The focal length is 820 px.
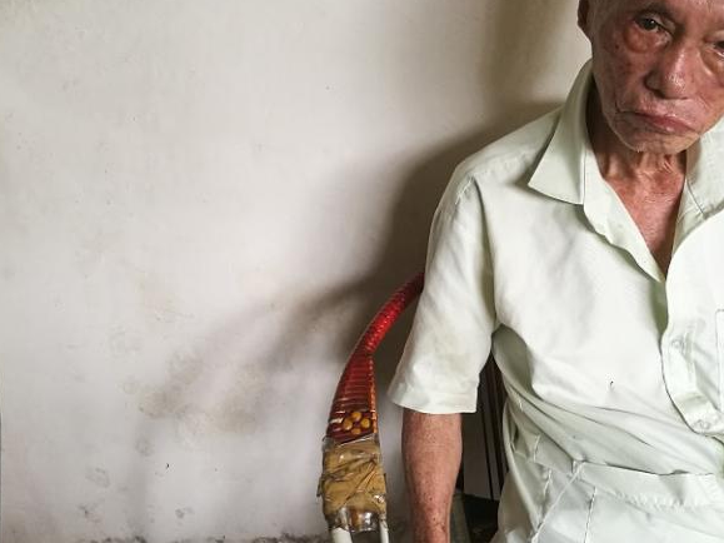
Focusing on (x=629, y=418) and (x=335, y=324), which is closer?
(x=629, y=418)

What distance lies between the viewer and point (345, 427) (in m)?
1.10

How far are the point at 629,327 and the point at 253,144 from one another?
675 millimetres

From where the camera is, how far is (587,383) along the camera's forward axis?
1.14 m

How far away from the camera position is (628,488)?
44.5 inches

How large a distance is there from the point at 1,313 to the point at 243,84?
0.63 meters

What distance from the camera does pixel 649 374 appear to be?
113cm

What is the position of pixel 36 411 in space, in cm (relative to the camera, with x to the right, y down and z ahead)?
(-62, 27, 161)

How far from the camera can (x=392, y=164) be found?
4.54ft

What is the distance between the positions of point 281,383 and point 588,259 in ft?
2.24

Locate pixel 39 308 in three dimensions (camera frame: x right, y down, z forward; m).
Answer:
(-0.59, 0.07, 1.53)

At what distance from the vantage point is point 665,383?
1.13m

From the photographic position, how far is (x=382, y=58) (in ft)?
4.31

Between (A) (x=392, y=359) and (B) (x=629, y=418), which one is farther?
(A) (x=392, y=359)

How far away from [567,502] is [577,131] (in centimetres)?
52

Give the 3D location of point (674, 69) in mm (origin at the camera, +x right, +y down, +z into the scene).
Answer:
(375, -242, 963)

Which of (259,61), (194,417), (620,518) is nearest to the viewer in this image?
(620,518)

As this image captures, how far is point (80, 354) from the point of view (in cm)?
156

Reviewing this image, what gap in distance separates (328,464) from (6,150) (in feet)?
2.62

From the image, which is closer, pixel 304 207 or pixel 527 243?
pixel 527 243

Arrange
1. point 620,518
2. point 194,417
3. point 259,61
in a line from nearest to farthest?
point 620,518 < point 259,61 < point 194,417

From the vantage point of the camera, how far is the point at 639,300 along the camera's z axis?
112 cm

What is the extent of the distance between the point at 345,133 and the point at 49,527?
1.03 m
